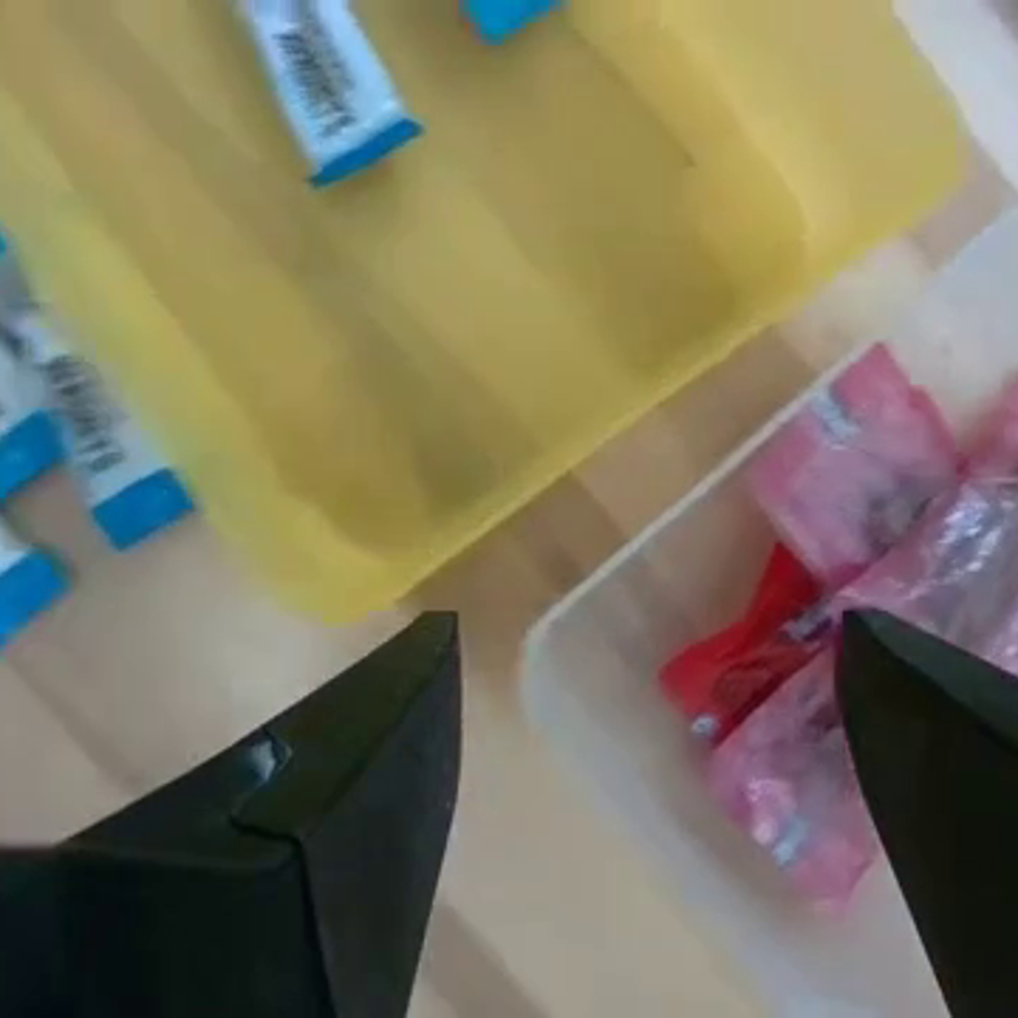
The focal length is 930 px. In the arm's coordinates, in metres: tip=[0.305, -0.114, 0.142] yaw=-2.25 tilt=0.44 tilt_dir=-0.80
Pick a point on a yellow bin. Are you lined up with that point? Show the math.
Yellow bin: pixel (383, 340)
Where the gripper would land: (595, 610)
Offset right in the image ≈ -0.058 m
Offset up in the image ≈ 0.074 m
Image right, in the arm's axes = (cos(yaw), sin(yaw)) = (cos(-2.25), sin(-2.25)) = (-0.628, -0.778)
Image up, in the arm's axes = (-sin(yaw), cos(yaw)) = (0.778, -0.628)
Move = offset right × image right + offset up × image up = -0.058 × (-0.628, -0.778) + 0.074 × (0.778, -0.628) = (0.094, -0.001) m
Target = tip + move = (0.305, -0.114) + (0.094, -0.001) = (0.399, -0.115) m
Distance to move = √(0.094² + (-0.001)²) = 0.094 m
Lined up (within 0.02 m)? 0.094 ≥ 0.02, so no
